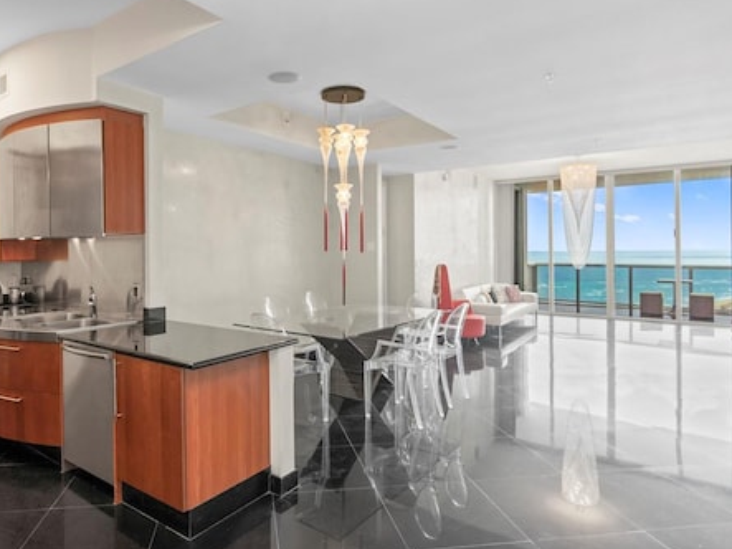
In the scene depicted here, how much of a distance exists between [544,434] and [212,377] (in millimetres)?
2597

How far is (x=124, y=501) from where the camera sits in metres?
2.62

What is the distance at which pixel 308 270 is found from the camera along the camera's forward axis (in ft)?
21.9

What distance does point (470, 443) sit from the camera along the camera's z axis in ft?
12.0

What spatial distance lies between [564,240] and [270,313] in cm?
744

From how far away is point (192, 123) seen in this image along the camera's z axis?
427 centimetres

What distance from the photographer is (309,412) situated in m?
4.23

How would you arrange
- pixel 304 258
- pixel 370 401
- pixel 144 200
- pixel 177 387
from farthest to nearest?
pixel 304 258 > pixel 370 401 > pixel 144 200 > pixel 177 387

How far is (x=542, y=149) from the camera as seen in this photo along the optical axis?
19.6 feet

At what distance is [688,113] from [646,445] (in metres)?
2.79

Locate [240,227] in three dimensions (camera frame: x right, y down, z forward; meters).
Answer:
(-1.46, -0.54, 5.47)

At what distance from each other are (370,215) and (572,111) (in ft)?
10.2

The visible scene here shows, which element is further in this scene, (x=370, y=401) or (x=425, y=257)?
(x=425, y=257)

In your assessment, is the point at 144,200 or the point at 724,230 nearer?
the point at 144,200

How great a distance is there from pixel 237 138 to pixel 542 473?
3955 millimetres

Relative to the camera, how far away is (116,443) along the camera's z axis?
8.55 ft

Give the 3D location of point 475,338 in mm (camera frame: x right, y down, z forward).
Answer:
(1536, 910, 7495)

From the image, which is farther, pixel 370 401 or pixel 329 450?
pixel 370 401

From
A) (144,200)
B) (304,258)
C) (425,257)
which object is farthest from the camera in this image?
(425,257)

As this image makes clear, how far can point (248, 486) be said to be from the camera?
271 centimetres

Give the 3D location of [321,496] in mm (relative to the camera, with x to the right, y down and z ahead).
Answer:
(-268, 1244, 2818)

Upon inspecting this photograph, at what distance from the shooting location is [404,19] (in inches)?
97.5

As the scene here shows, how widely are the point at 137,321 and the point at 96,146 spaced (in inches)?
51.0
